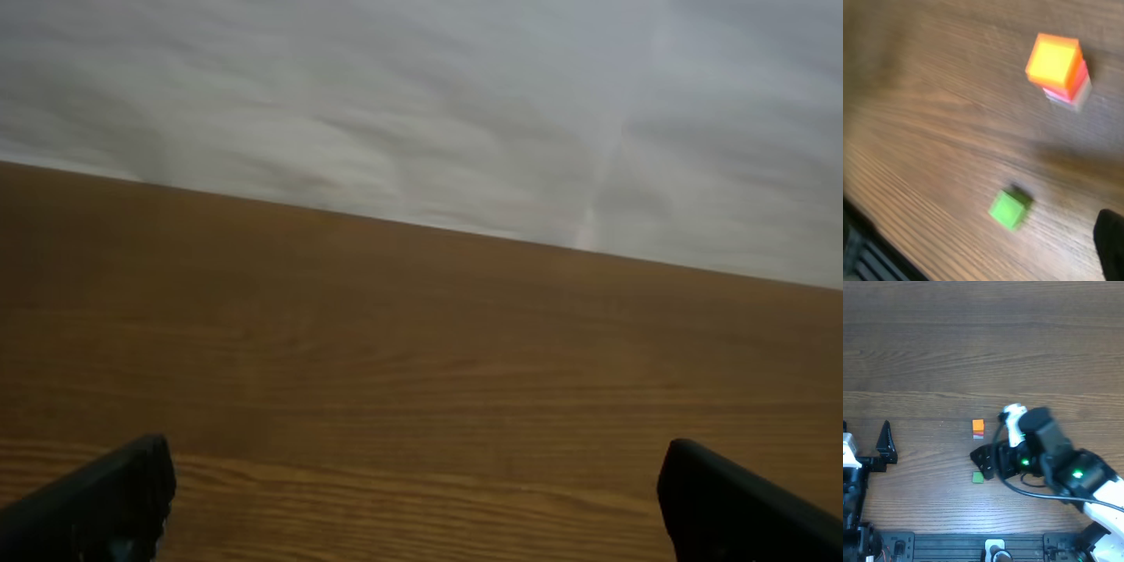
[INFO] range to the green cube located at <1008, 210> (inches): 10
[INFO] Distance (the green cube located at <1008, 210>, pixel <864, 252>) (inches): 9
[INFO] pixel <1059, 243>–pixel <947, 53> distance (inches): 10
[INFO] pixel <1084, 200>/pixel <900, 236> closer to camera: pixel <1084, 200>
